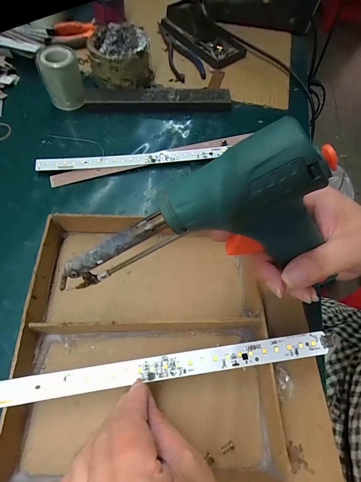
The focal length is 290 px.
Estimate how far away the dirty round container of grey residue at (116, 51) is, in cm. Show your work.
Opposite edges: (88, 55), (150, 55)
True size: about 9.1 cm
Size in the image = 150 - 88 = 62 px
Distance = focal length * true size / size in the image = 290 * 9.1 / 62 = 42.6 cm
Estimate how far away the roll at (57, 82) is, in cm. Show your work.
Opposite edges: (51, 45), (72, 110)
True size: about 9.5 cm
Size in the image = sqrt((72 - 51)^2 + (110 - 45)^2) = 68 px
Distance = focal length * true size / size in the image = 290 * 9.5 / 68 = 40.5 cm
